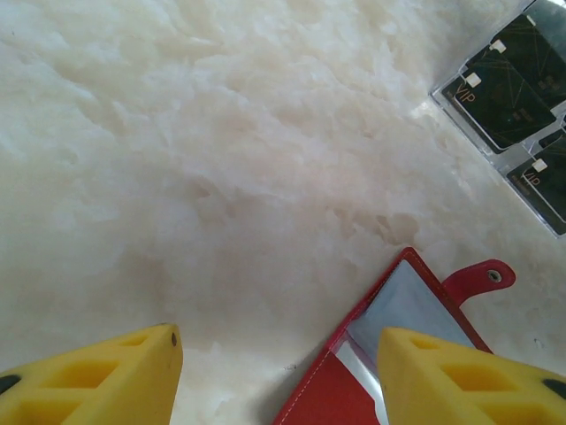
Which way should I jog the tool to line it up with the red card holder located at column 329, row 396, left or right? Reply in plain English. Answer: For the red card holder located at column 329, row 396, it's right.
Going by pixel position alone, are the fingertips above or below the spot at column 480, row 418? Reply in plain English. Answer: The fingertips appear above the spot at column 480, row 418 in the picture.
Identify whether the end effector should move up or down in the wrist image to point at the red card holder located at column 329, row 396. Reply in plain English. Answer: Down from the camera's view.
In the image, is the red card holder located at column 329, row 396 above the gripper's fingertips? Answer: No.
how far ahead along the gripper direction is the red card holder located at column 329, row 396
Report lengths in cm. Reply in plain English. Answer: The red card holder located at column 329, row 396 is 5.8 centimeters ahead.
